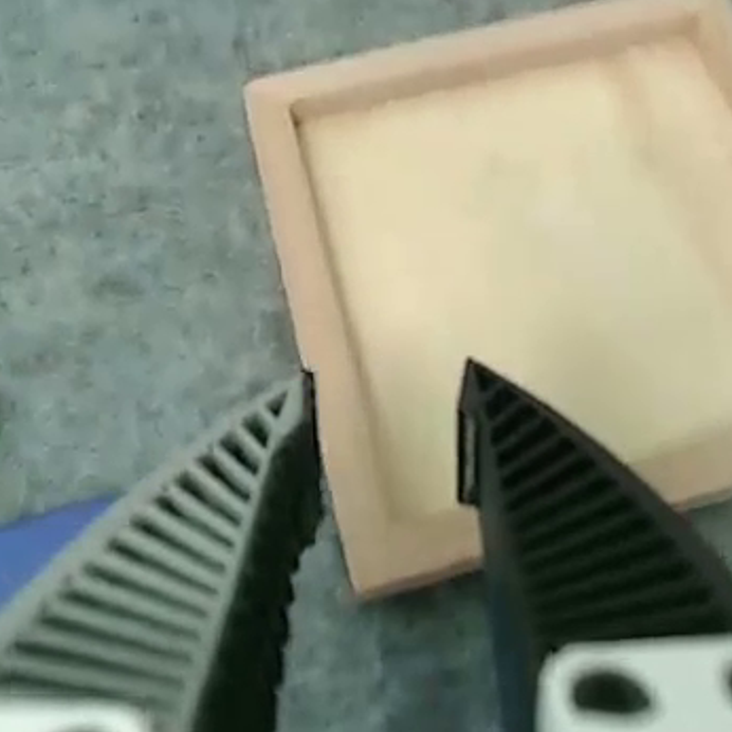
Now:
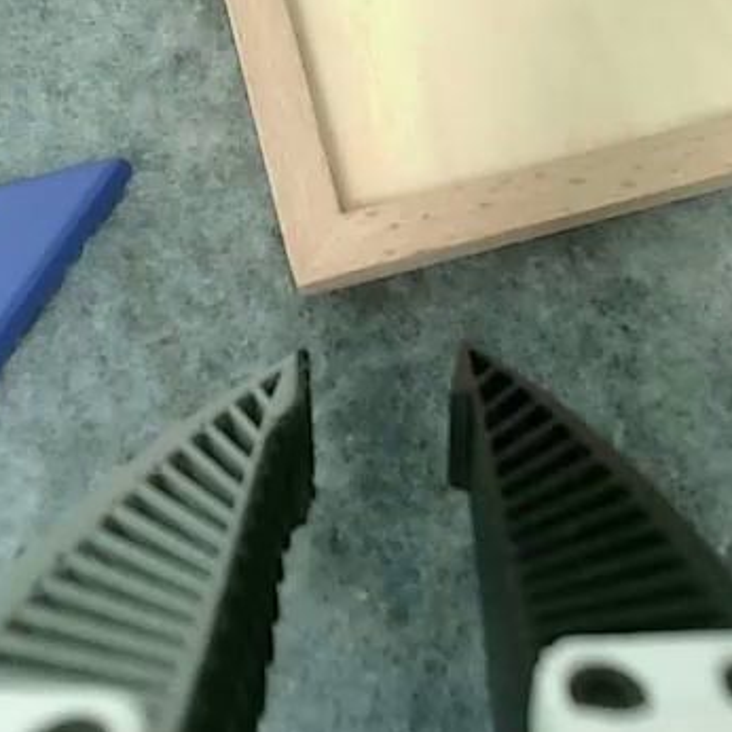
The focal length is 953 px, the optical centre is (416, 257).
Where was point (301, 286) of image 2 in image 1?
[358, 592]
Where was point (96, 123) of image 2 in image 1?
[181, 442]
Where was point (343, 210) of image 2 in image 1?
[396, 521]
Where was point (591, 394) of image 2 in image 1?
hidden
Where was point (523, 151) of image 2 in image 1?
hidden
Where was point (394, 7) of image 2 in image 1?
[437, 338]
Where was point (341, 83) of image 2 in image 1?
[393, 404]
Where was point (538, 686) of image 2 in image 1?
on the gripper
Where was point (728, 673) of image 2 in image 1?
on the gripper
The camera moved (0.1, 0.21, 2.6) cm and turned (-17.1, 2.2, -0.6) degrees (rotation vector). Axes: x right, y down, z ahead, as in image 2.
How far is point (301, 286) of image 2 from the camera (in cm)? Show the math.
Match in image 1: (358, 592)
Lens distortion: small
With the camera's turn undone = (358, 592) rotated by (17.1, -2.2, 0.6) degrees = (323, 294)
Shift in x = 323 − 301 = 22 px
Pixels from centre = 323 − 416 = -93 px
Depth = (focal length × move right − pixels from centre × move ahead) ÷ shift = (953 × 0.1 − (-93) × 2.6) ÷ 22 = (95.3 − (-241.8)) ÷ 22 = 337.1 ÷ 22 = 15.3 cm
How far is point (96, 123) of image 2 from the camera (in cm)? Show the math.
Match in image 1: (181, 442)
Lens distortion: small
With the camera's turn undone = (181, 442) rotated by (17.1, -2.2, 0.6) degrees = (144, 153)
Shift in x = 144 − 96 = 48 px
Pixels from centre = 144 − 416 = -272 px
Depth = (focal length × move right − pixels from centre × move ahead) ÷ shift = (953 × 0.1 − (-272) × 2.6) ÷ 48 = (95.3 − (-707.2)) ÷ 48 = 802.5 ÷ 48 = 16.7 cm
